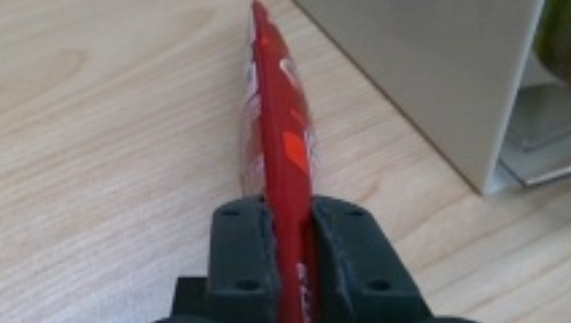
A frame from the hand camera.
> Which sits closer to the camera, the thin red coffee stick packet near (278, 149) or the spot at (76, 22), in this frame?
The thin red coffee stick packet near (278, 149)
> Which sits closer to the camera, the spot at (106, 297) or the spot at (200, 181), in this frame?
The spot at (106, 297)
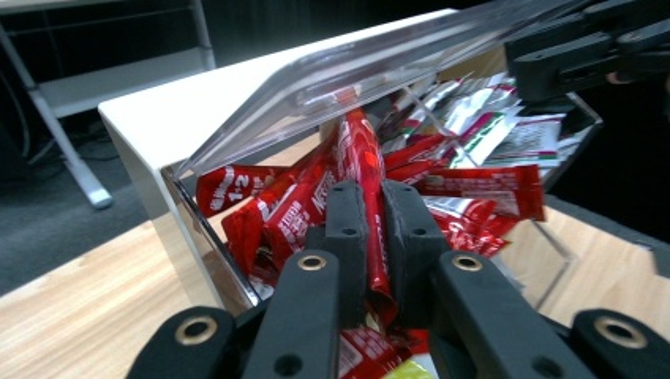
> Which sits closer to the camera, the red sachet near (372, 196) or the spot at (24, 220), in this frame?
The red sachet near (372, 196)
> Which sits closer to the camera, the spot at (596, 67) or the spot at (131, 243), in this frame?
The spot at (596, 67)
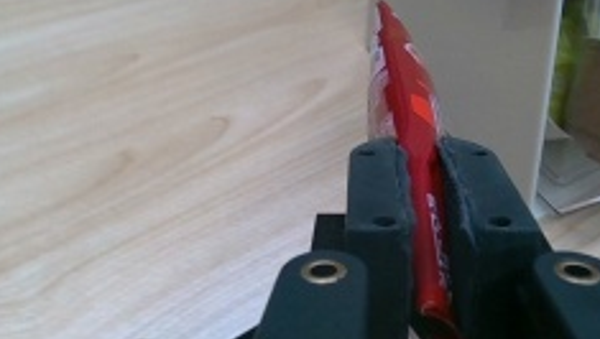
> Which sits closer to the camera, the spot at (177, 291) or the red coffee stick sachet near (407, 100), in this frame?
The red coffee stick sachet near (407, 100)
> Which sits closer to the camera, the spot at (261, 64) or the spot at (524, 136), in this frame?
The spot at (524, 136)
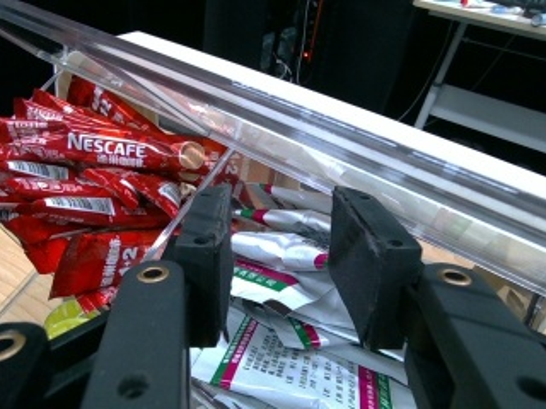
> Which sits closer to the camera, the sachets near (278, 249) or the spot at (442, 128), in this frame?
The sachets near (278, 249)
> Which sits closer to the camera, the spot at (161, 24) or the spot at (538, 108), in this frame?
The spot at (161, 24)
